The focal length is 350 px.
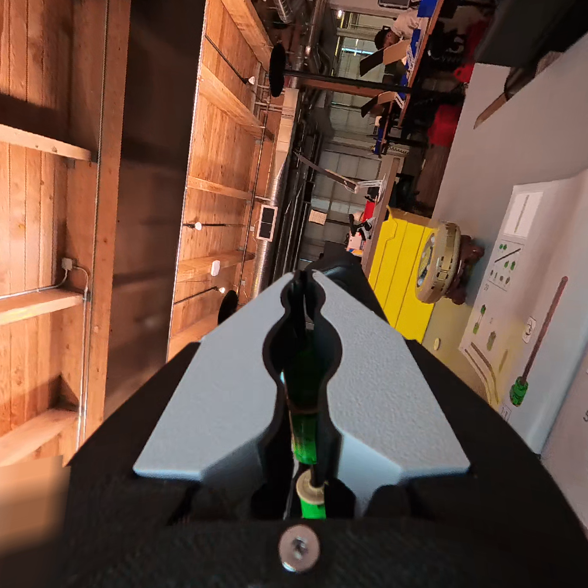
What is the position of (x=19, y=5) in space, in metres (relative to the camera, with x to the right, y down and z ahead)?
(-1.858, -1.957, 2.534)

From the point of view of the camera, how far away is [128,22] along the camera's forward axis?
2.872 m

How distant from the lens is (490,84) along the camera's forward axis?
0.536m

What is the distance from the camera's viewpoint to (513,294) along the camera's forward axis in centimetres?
29.2

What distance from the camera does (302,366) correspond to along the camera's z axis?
0.128 m

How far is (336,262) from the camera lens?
0.832 feet

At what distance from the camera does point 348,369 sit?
8.5 centimetres

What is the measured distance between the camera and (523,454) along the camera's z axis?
0.064m

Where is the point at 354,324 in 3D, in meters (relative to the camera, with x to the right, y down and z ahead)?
(0.018, 0.009, 0.100)

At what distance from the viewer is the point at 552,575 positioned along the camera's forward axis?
0.158 ft

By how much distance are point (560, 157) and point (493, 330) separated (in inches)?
5.86

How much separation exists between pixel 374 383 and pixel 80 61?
389.2 cm

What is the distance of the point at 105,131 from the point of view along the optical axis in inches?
121.22

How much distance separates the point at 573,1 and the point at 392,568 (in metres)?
0.454

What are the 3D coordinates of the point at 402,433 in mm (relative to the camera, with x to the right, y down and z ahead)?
(22, 28, 69)
